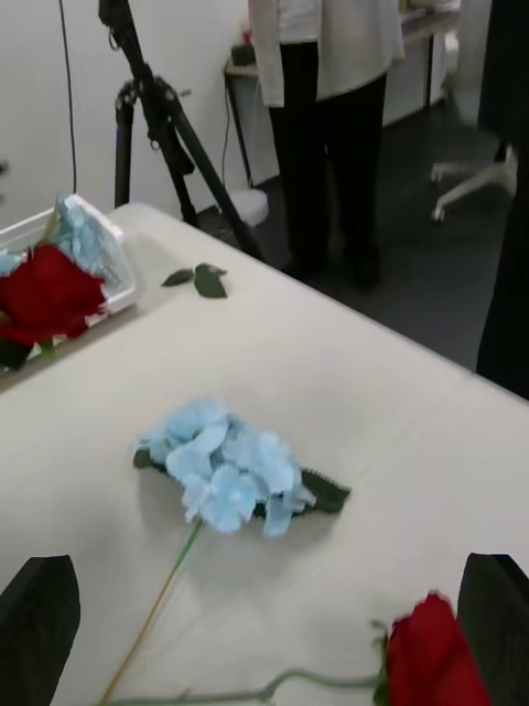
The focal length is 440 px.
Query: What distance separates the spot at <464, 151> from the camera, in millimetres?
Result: about 2541 millimetres
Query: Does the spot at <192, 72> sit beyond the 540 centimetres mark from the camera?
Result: no
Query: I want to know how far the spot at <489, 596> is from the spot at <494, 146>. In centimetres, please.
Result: about 304.8 centimetres
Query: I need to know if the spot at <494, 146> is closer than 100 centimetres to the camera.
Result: no
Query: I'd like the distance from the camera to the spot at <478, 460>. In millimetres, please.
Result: about 400 millimetres
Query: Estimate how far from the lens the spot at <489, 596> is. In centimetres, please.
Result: about 8.7 centimetres
